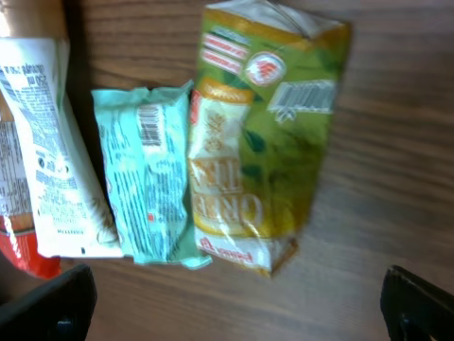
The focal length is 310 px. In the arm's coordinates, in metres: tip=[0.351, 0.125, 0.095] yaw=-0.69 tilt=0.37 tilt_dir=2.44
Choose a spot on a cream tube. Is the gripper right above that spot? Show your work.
Cream tube: pixel (24, 42)
Where the gripper would land: (291, 177)
Error right in the image ≈ -0.156 m
Error up in the image ≈ 0.065 m
Image right, in the arm's axes = (cos(yaw), sin(yaw)) = (cos(-0.69), sin(-0.69)) = (0.771, -0.637)
Image up, in the arm's axes = (-sin(yaw), cos(yaw)) = (0.637, 0.771)
Move = error right * image right + error up * image up = -0.156 * (0.771, -0.637) + 0.065 * (0.637, 0.771) = (-0.079, 0.149) m
Target = tip + move = (0.351, 0.125) + (-0.079, 0.149) = (0.272, 0.274) m
Length of the move = sqrt((-0.079)^2 + 0.149^2) = 0.169 m
Lined up (within 0.02 m)? 0.169 >= 0.02, so no
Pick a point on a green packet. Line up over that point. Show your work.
Green packet: pixel (141, 115)
Where the gripper would land: (291, 177)
Error right in the image ≈ -0.094 m
Error up in the image ≈ 0.024 m
Image right, in the arm's axes = (cos(yaw), sin(yaw)) = (cos(-0.69), sin(-0.69)) = (0.771, -0.637)
Image up, in the arm's axes = (-sin(yaw), cos(yaw)) = (0.637, 0.771)
Move = error right * image right + error up * image up = -0.094 * (0.771, -0.637) + 0.024 * (0.637, 0.771) = (-0.057, 0.078) m
Target = tip + move = (0.351, 0.125) + (-0.057, 0.078) = (0.294, 0.203) m
Length of the move = sqrt((-0.057)^2 + 0.078^2) = 0.097 m
Already lined up (within 0.02 m)? 0.097 >= 0.02, so no
